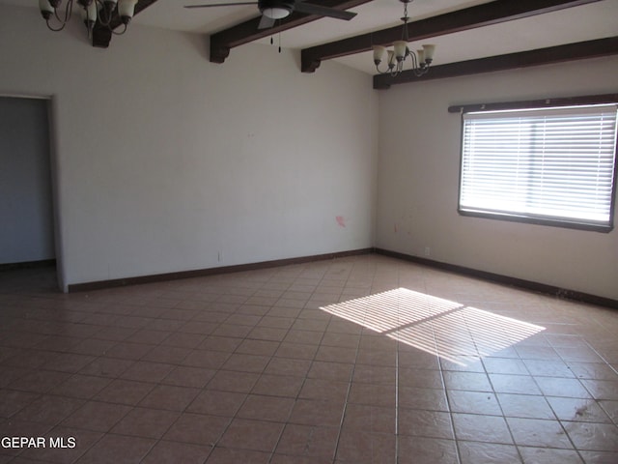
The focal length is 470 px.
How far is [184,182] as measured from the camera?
17.7 feet

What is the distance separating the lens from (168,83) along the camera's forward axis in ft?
16.9

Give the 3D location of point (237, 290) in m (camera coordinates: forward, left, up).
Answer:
(5.09, 0.78, -0.64)

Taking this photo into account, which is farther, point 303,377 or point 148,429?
point 303,377

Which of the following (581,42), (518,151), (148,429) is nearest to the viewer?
(148,429)

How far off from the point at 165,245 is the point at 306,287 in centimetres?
169

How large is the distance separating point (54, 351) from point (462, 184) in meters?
4.72

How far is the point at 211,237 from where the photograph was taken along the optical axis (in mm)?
5680

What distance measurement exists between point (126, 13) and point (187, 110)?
2.37 m

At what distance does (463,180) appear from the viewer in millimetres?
5832

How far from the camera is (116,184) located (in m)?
4.99

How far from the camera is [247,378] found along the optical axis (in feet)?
10.1

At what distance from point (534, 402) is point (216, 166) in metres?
4.13

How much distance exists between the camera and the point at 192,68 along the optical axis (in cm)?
529

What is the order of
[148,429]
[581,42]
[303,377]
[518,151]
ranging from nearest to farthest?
[148,429], [303,377], [581,42], [518,151]

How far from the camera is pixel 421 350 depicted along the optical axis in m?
3.56

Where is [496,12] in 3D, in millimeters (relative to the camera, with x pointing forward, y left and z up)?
(3900, -1568, 1834)

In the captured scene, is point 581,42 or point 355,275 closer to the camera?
point 581,42

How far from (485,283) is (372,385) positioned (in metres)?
2.96

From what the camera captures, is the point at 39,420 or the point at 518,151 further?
the point at 518,151

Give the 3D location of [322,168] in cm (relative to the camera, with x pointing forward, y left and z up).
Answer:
(644, -18, 87)

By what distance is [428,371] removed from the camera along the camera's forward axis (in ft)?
10.6

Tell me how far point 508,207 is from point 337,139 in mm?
2438
